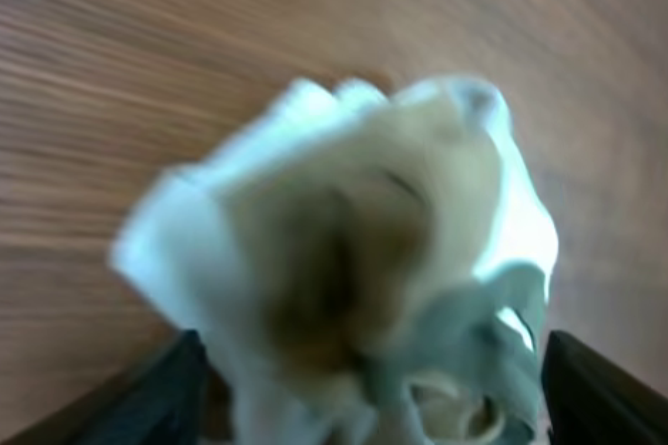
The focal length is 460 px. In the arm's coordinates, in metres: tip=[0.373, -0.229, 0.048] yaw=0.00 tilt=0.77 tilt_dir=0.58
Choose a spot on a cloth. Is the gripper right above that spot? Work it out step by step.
Cloth: pixel (198, 253)
Spot straight below the gripper: (300, 315)
Error right in the picture ≈ -0.019 m
Error up in the picture ≈ 0.014 m
Picture right, in the arm's axes = (cos(yaw), sin(yaw)) = (cos(0.00), sin(0.00)) = (1.000, 0.000)
Picture up, in the arm's axes = (-sin(yaw), cos(yaw)) = (0.000, 1.000)
Move = error right · picture right + error up · picture up = -0.019 · (1.000, 0.000) + 0.014 · (0.000, 1.000) = (-0.019, 0.014) m
New position = tip + move = (0.373, -0.229) + (-0.019, 0.014) = (0.354, -0.215) m
Length of the move = √((-0.019)² + 0.014²) = 0.024 m
Lined up (within 0.02 m)? 0.024 ≥ 0.02, so no
